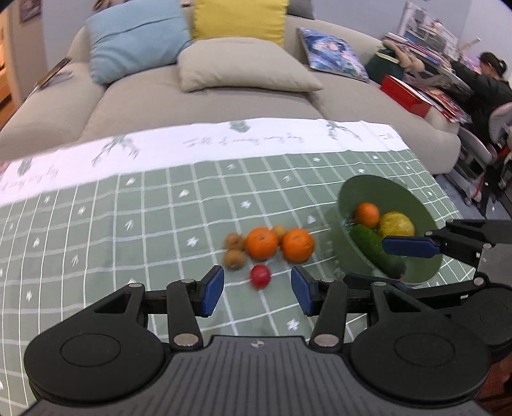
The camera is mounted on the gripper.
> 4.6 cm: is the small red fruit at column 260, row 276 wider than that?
no
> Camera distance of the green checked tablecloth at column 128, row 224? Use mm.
Close to 323 mm.
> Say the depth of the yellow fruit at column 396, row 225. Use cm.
Maybe 32.6 cm.
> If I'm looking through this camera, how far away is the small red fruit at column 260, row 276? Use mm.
The depth is 286 mm.
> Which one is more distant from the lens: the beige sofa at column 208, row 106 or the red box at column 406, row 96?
That would be the red box.
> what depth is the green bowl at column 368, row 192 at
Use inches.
14.4 in or so.
